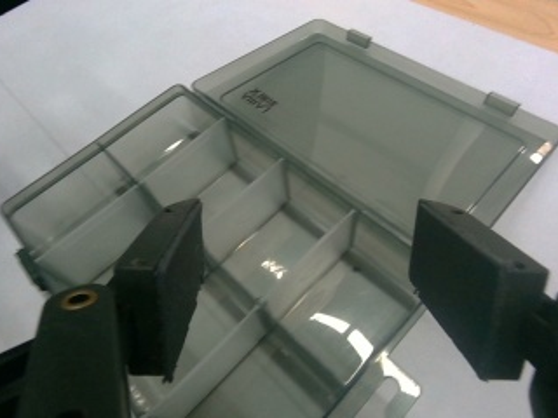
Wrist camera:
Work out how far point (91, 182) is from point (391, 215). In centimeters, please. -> 18.6cm
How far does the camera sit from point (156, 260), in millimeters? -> 71mm
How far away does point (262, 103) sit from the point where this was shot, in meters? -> 0.284m
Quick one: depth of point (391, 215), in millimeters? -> 225mm
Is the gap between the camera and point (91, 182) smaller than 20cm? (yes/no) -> no
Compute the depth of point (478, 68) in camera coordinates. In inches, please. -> 11.0in
